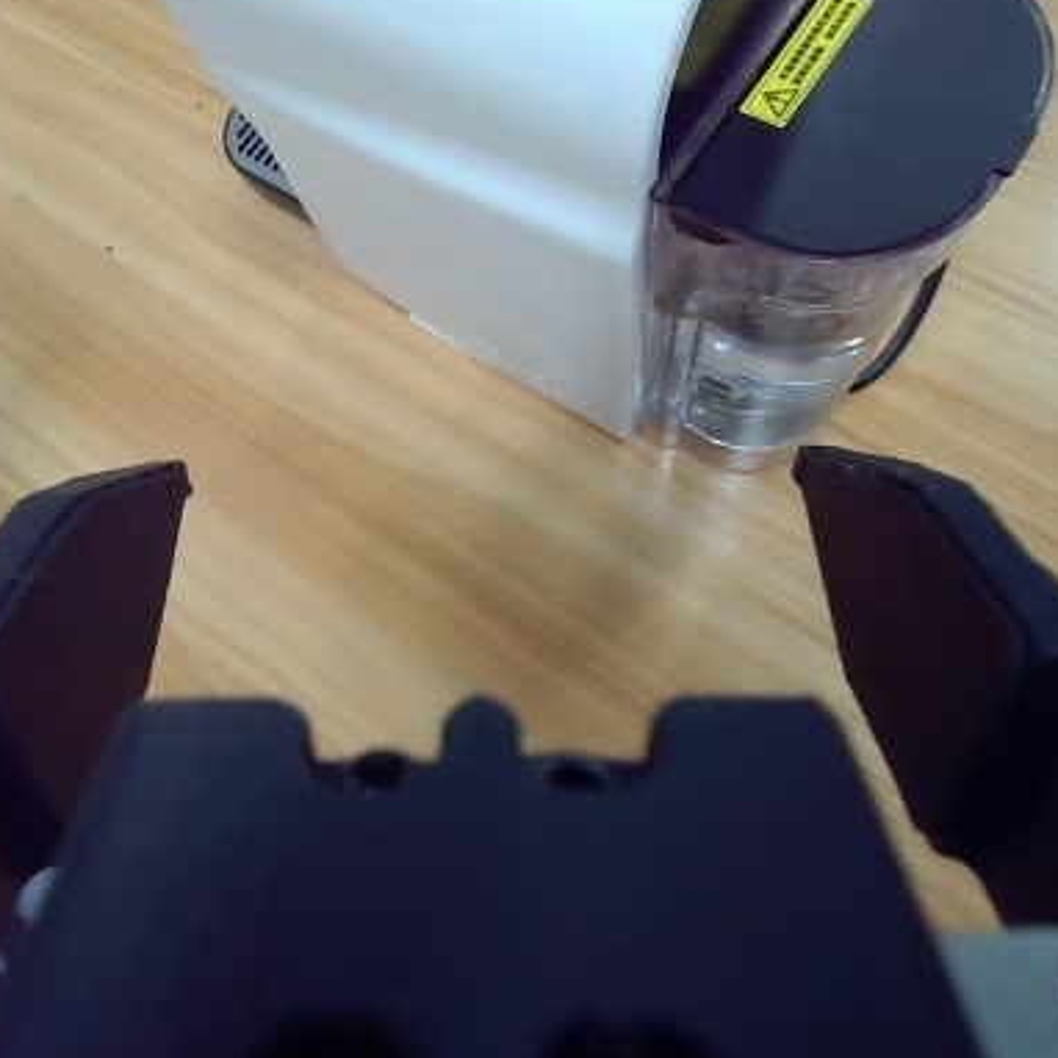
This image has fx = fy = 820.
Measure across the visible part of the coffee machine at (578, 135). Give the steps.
Real size ≈ 25.3 cm
Endpoints: (261, 135), (1031, 135)
Size in pixels = 1031 - 261 = 770 px
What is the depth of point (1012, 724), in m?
0.076
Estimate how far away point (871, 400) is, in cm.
35.6
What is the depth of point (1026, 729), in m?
0.076
